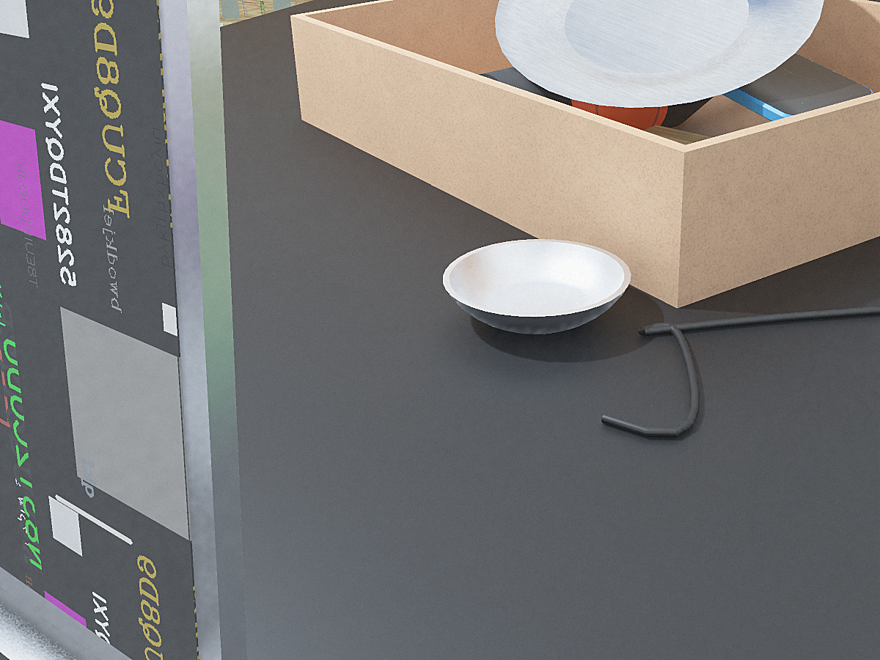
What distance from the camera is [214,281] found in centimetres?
24.9

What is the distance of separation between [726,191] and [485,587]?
243mm

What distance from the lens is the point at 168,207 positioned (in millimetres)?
246

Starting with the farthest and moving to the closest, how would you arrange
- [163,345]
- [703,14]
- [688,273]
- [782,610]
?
[703,14] > [688,273] > [782,610] > [163,345]

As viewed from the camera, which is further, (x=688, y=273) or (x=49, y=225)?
(x=688, y=273)

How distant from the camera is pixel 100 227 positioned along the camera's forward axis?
265mm

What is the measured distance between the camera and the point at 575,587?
1.179 ft

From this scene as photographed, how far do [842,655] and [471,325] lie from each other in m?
0.242

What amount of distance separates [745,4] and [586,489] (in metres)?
0.410

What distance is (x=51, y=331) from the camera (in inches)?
11.51

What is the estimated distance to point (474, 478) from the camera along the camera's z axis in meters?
0.416

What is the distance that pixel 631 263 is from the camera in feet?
1.808

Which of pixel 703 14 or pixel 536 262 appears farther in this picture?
pixel 703 14

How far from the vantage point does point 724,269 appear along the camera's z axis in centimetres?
53.8

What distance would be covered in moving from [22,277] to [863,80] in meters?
0.626

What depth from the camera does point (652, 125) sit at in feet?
2.395

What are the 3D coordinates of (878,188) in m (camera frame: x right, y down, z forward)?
(0.221, -0.071, 0.578)

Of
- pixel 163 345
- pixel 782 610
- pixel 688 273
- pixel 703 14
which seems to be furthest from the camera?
pixel 703 14

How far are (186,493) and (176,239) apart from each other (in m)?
0.063

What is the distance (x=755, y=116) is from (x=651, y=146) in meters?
0.296

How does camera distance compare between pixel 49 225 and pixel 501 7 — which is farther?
pixel 501 7

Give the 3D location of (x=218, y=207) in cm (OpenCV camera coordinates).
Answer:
(-4.7, -2.6, 24.4)

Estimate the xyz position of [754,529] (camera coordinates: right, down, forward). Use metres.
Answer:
(0.104, 0.066, 0.381)
